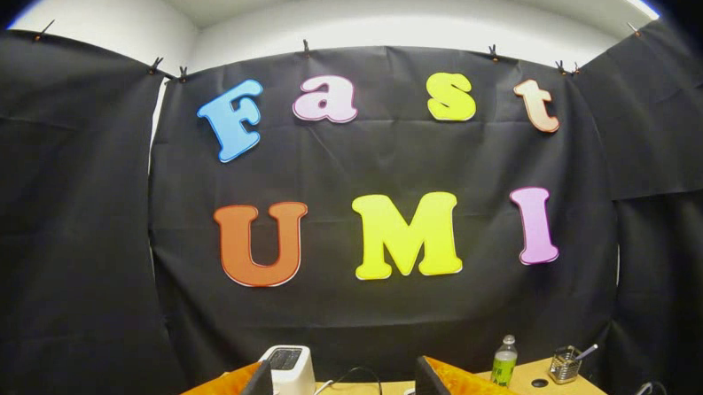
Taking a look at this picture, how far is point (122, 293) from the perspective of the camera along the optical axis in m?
0.590

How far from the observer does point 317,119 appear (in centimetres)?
87.9

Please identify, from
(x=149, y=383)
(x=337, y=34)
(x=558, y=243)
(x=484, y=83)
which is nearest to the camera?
(x=149, y=383)

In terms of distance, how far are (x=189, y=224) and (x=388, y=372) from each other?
2.743ft

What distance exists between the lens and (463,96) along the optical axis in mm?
883

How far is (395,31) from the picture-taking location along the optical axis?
1.018 m

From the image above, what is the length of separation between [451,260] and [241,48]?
134.8 cm

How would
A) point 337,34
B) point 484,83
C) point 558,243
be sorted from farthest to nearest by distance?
point 337,34, point 484,83, point 558,243

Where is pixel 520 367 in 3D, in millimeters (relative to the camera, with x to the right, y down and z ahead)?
(513, 544, 581)

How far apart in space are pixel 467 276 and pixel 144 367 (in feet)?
3.512

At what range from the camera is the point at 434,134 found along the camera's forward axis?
0.859 meters

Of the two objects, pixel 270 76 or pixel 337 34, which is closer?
pixel 270 76

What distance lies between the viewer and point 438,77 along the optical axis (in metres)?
0.899

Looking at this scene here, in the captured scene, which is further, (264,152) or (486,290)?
(264,152)

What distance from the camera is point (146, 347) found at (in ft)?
1.923

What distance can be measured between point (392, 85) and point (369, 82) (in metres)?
0.077

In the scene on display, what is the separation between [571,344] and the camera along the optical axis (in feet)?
2.188

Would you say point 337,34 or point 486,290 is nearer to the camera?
point 486,290

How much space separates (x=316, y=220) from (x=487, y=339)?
0.697m

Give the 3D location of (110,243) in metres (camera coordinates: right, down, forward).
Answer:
(-0.715, 0.117, 0.606)

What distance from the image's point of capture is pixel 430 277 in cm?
77.8

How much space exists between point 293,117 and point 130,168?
0.591 meters

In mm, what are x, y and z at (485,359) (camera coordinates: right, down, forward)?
(450, 581, 711)
